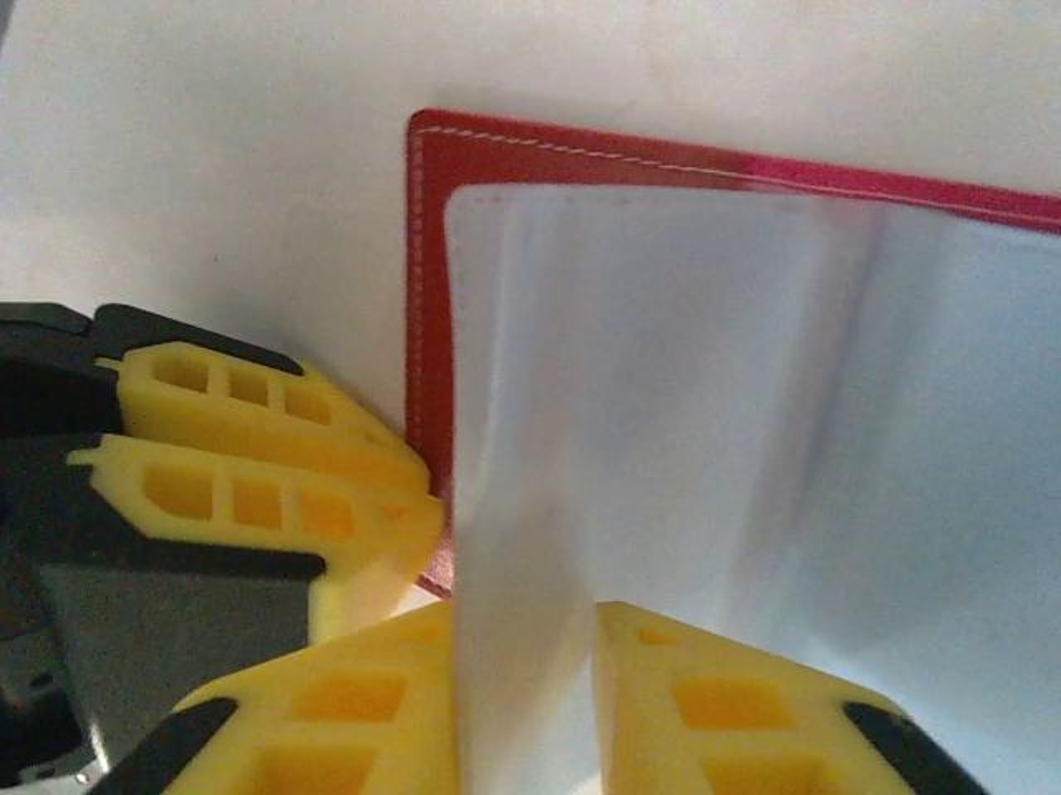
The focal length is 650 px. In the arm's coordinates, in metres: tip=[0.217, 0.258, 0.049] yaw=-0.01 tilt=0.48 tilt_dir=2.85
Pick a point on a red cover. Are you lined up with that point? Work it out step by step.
Red cover: pixel (455, 149)
Spot straight below the gripper: (595, 552)
Offset right in the image: about -0.036 m
Offset up in the image: about 0.066 m
Image right, in the arm's axes = (cos(yaw), sin(yaw)) = (cos(-0.01), sin(-0.01)) = (1.000, -0.010)
Image up, in the arm's axes = (-sin(yaw), cos(yaw)) = (0.010, 1.000)
Move = offset right * image right + offset up * image up = -0.036 * (1.000, -0.010) + 0.066 * (0.010, 1.000) = (-0.035, 0.066) m
New position = tip + move = (0.217, 0.258) + (-0.035, 0.066) = (0.182, 0.324) m
Distance to move = sqrt((-0.035)^2 + 0.066^2) = 0.075 m
Lined up (within 0.02 m)? 0.075 >= 0.02, so no
